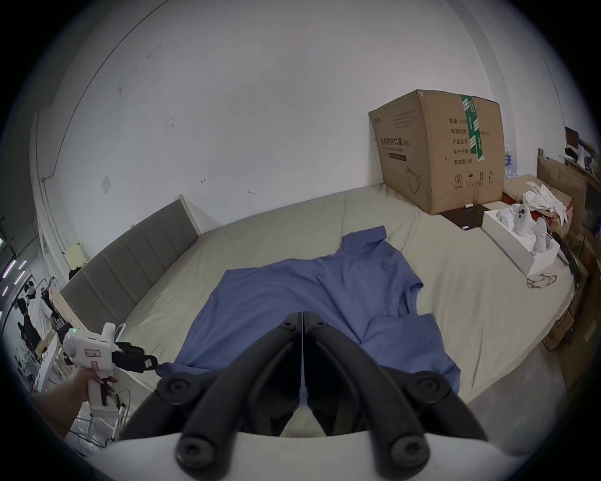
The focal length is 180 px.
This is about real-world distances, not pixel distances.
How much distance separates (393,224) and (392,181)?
496 mm

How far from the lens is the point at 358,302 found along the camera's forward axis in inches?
14.89

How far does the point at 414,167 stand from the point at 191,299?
1079 millimetres

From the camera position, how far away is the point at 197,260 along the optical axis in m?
0.89

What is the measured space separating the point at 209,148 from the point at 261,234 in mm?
787

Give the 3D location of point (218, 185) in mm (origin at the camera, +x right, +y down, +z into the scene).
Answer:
(-611, -411, 1202)

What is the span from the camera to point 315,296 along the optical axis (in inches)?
16.95

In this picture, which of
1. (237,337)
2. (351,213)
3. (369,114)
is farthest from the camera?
(369,114)

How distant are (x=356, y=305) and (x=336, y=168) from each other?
3.220 feet

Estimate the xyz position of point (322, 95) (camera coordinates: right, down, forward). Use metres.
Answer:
(0.140, -0.914, 0.872)

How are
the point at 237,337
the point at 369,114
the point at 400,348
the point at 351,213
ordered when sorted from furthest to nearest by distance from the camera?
the point at 369,114
the point at 351,213
the point at 237,337
the point at 400,348

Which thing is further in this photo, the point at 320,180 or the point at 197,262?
the point at 320,180

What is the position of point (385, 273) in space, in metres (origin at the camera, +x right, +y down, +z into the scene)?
(0.224, 0.086, 0.429)

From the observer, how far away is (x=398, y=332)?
0.27 meters

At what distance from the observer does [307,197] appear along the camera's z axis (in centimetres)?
122.6

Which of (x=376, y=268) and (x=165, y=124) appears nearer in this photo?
(x=376, y=268)

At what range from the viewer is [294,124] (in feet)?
3.22

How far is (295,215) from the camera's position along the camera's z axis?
1.00 meters

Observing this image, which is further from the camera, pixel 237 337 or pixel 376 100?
pixel 376 100

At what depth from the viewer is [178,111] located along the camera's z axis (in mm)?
895

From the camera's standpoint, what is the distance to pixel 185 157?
108.5 cm

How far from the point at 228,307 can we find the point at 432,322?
0.53 meters

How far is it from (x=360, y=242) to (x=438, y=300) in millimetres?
290
